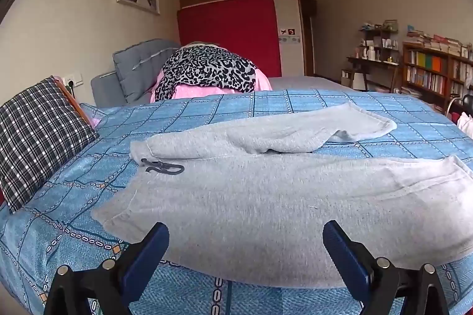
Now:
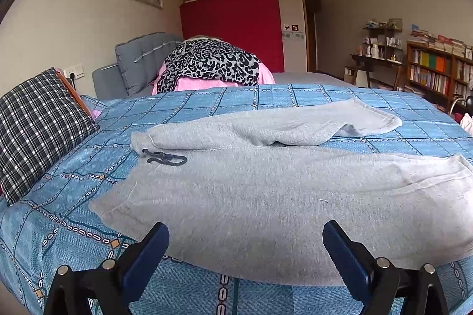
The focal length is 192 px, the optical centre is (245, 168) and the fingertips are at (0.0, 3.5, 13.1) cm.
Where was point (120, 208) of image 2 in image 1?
[121, 216]
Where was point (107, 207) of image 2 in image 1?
[109, 215]
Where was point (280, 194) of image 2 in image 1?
[271, 202]
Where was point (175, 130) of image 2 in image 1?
[172, 140]
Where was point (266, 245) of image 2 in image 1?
[257, 250]
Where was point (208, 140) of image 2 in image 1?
[204, 149]
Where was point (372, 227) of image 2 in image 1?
[361, 232]
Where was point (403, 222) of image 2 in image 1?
[392, 226]
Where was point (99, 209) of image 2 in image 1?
[101, 217]
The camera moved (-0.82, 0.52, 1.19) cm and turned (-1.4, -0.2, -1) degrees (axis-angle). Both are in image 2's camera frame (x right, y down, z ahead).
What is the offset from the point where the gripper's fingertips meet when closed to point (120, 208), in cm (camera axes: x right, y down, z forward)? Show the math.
Match in image 1: (121, 216)
Lens distortion: too large to triangulate
Estimated depth ≈ 20.8 cm
Right of the camera ≈ -16.4 cm
Down from the camera ≈ 5.2 cm
Offset = (right, down, depth) − fingertips = (-16.4, 5.2, 20.8) − (0.0, 3.5, 13.1) = (-16.4, 1.7, 7.7) cm
Between the fingers? no
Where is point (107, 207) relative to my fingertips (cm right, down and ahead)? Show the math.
Match in image 1: (109, 215)
Lens distortion: too large to triangulate
Estimated depth ≈ 20.4 cm
Right of the camera ≈ -18.5 cm
Down from the camera ≈ 5.2 cm
Offset = (right, down, depth) − fingertips = (-18.5, 5.2, 20.4) − (0.0, 3.5, 13.1) = (-18.5, 1.7, 7.3) cm
Between the fingers? no
